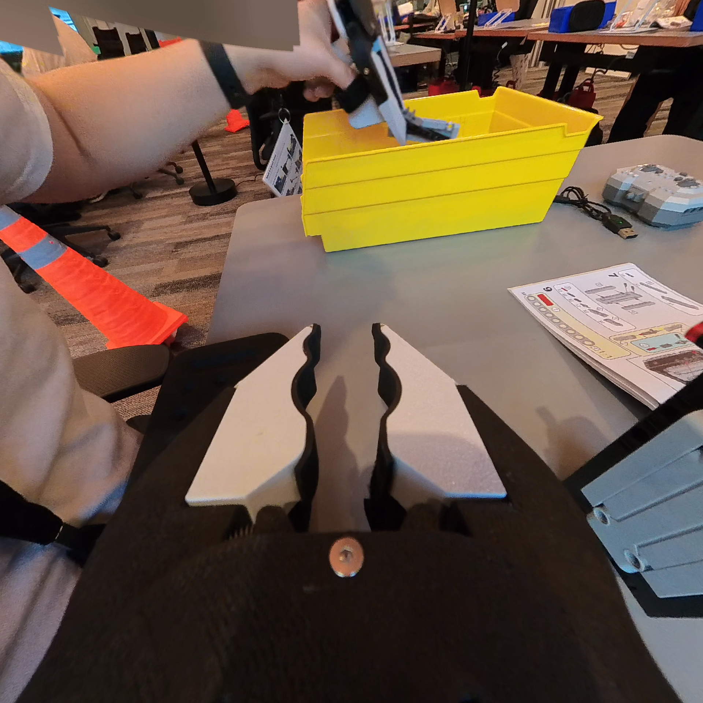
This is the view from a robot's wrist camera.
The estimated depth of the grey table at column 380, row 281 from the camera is 31 cm.
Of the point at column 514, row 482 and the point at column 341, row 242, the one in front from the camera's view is the point at column 514, row 482.
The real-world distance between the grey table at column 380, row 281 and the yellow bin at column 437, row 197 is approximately 11 cm.
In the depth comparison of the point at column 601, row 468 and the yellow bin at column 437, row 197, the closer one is the point at column 601, row 468.
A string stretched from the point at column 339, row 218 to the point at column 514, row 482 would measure 31 cm.
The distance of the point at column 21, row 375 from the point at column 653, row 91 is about 312 cm.
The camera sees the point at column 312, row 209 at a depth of 31 cm.
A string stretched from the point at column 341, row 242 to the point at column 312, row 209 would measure 5 cm.
